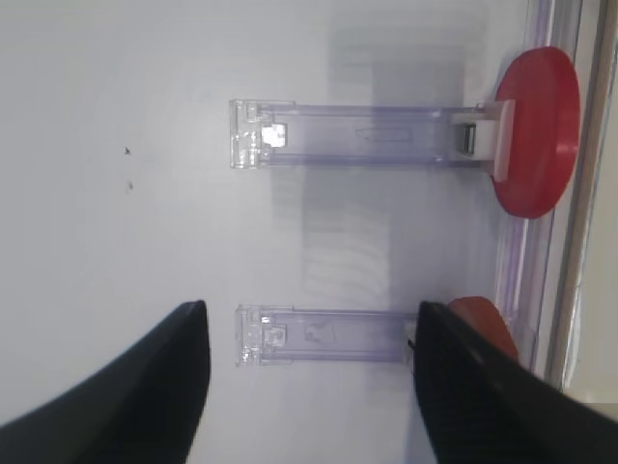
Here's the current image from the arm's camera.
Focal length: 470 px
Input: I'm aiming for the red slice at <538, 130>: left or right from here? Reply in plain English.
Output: To center on the red slice at <538, 130>, the arm must translate right.
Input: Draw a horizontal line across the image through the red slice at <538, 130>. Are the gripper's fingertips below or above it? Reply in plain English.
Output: In the image, the gripper's fingertips are below the red slice at <538, 130>.
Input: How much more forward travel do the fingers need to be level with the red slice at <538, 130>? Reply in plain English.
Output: The approach depth from the fingertips to the red slice at <538, 130> is about 10.2cm.
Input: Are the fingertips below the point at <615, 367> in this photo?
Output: No.
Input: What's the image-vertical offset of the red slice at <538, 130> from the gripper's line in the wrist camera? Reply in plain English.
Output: The gripper's vertical error to the red slice at <538, 130>, expressed in its own frame, is 2.7cm up.
